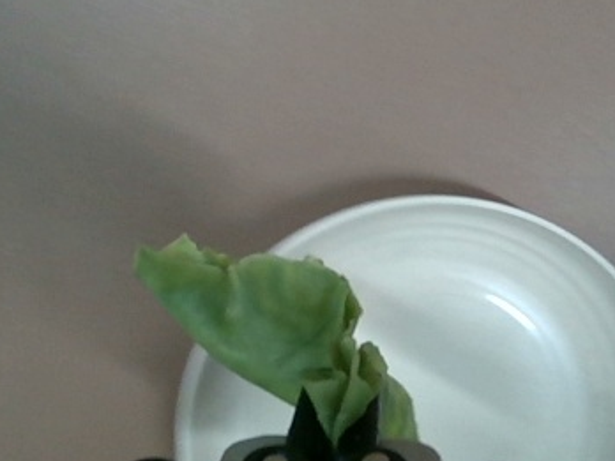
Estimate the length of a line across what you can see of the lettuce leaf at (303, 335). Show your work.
True span ≈ 6.8 cm
Edge pixels: (173, 242), (415, 415)
Apparent span = √((415 − 173)² + (415 − 242)²) = 297 px
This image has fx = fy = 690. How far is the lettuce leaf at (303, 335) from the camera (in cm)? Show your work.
Depth = focal length × true span / apparent span = 690 × 6.8 / 297 = 15.8 cm
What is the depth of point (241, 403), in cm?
27.7
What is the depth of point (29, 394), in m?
0.288
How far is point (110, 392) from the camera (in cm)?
28.9
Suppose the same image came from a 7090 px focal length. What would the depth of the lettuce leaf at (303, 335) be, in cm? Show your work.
Depth = focal length × true span / apparent span = 7090 × 6.8 / 297 = 162.3 cm
